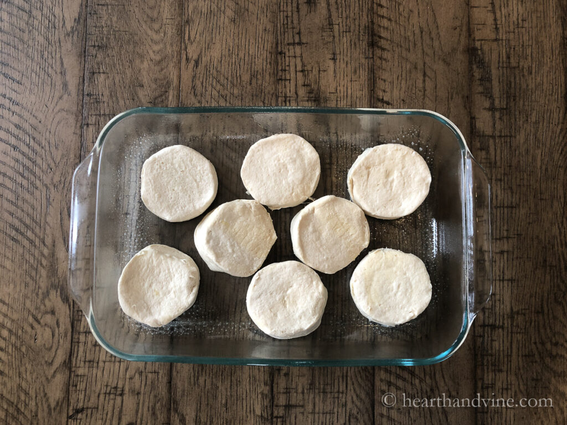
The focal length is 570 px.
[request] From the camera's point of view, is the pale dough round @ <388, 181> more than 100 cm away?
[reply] no
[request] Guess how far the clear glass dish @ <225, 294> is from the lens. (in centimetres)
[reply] It's about 53.3 cm away.
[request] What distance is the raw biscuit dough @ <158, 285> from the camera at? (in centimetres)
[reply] Roughly 52.0 cm.
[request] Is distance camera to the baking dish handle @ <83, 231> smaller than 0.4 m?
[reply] no
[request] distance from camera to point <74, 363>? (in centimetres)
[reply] I'd say 54.7 cm.
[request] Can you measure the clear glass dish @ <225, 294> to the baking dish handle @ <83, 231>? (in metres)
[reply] My estimate is 0.143 m.
